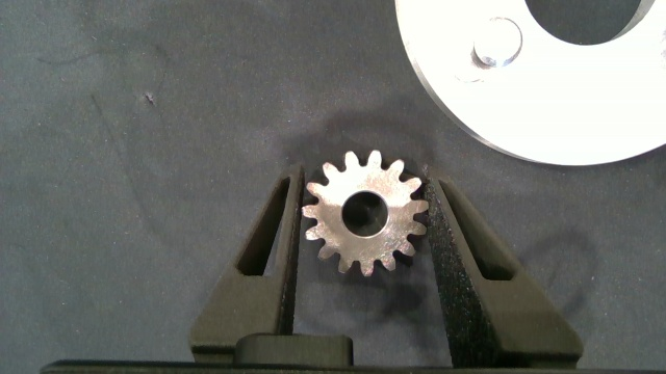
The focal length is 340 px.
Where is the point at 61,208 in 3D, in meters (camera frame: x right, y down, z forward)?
(-0.108, 0.009, 0.133)

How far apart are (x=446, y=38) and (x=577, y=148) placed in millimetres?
64

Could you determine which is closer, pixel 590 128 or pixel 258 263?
pixel 258 263

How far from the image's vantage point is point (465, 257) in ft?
0.271

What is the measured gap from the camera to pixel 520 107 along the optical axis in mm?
123

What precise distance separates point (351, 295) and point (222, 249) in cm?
5.6

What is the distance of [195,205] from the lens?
13.3 centimetres

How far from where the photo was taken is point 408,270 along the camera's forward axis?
0.449 feet

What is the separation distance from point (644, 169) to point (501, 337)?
12.1 centimetres

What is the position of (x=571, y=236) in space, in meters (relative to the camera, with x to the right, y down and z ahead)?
(0.098, 0.020, 0.137)

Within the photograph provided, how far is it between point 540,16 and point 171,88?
140mm

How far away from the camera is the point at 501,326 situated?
0.066m

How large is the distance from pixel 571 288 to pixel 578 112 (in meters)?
0.073

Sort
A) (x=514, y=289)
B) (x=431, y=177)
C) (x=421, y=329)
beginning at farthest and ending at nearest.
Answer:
(x=421, y=329) > (x=431, y=177) > (x=514, y=289)

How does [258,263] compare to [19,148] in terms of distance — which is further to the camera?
[19,148]

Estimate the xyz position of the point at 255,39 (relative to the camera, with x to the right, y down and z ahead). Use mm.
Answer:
(-29, -55, 125)

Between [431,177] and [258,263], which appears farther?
[431,177]

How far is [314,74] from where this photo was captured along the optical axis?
0.127 meters

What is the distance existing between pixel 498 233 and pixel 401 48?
83 mm

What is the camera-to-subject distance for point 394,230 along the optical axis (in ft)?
0.393

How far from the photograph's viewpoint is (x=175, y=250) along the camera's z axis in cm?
13.5

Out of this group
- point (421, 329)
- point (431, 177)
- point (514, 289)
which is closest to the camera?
point (514, 289)

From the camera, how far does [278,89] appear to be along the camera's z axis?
12.8cm
